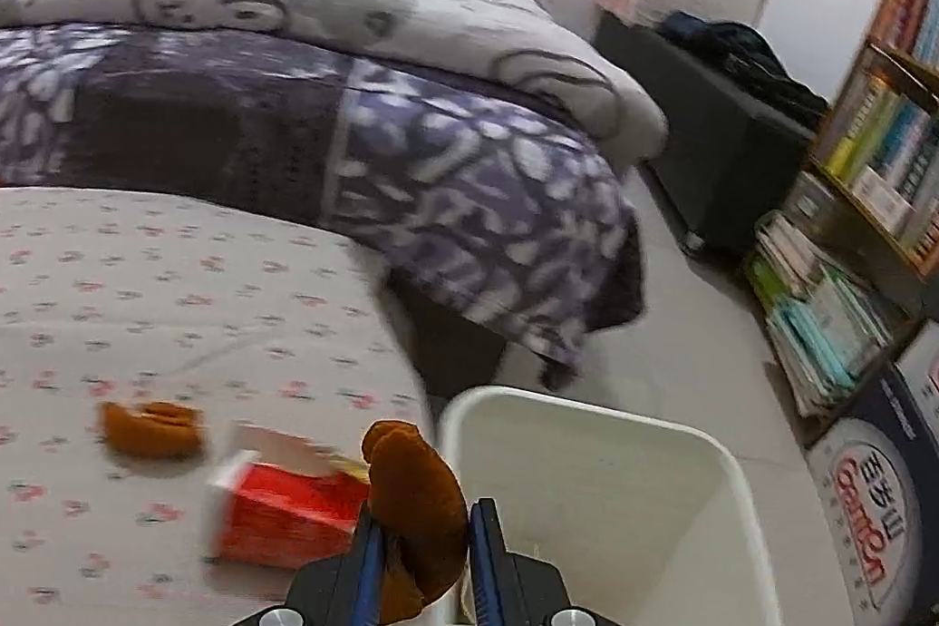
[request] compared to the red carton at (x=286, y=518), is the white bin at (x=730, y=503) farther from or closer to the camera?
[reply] farther
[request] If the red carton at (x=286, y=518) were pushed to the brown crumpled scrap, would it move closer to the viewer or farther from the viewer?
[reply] closer
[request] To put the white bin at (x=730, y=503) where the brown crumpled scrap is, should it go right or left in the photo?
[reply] left
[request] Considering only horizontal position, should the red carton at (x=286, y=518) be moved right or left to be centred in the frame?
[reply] right
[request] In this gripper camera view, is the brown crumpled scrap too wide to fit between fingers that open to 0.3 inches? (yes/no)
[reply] yes
